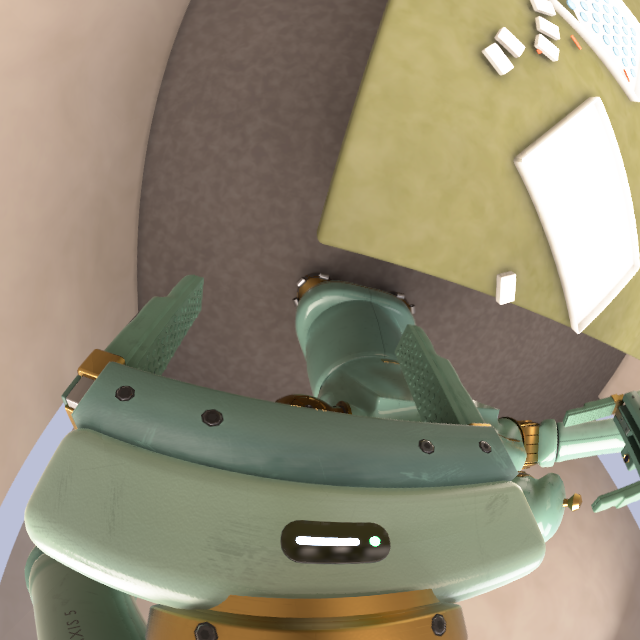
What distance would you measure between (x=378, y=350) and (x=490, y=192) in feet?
1.674

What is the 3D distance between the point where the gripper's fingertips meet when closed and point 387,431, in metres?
0.095

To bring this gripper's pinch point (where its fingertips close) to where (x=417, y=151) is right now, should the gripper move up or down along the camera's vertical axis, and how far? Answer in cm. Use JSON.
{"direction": "up", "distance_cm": 23.5}

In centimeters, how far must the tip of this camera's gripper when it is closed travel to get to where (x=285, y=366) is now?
133.5

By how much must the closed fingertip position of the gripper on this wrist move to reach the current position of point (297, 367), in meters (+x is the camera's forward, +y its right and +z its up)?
(1.309, -0.106, -0.242)

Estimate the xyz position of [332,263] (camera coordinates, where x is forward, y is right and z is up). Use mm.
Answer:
(1196, 52, 235)

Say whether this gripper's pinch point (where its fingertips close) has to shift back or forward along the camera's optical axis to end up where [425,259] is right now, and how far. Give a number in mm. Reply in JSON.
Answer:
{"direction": "forward", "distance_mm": 276}

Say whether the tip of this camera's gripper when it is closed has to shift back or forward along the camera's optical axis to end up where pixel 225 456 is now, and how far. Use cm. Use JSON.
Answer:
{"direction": "back", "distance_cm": 10.4}

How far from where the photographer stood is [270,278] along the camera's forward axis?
1218 millimetres

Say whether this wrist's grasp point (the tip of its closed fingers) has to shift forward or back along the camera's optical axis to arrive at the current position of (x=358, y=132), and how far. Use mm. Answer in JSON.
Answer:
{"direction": "forward", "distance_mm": 181}

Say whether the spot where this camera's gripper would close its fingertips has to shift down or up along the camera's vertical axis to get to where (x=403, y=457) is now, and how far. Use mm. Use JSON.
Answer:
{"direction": "down", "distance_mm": 33}

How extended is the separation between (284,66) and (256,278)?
0.885 meters

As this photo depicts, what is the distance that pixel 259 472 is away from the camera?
4.9 cm

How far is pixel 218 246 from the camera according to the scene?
3.726 ft

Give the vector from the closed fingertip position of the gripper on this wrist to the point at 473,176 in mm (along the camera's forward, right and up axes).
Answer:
(209, 240, 215)

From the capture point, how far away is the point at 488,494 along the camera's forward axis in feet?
0.170

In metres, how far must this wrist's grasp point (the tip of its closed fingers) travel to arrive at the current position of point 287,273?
1.083

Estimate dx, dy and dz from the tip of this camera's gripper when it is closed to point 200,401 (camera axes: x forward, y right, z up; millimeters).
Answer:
(-94, -18, -19)

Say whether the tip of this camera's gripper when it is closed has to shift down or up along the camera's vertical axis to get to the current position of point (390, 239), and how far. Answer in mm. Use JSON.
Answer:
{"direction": "up", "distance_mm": 117}

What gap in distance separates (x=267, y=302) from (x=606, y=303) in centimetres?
122.9
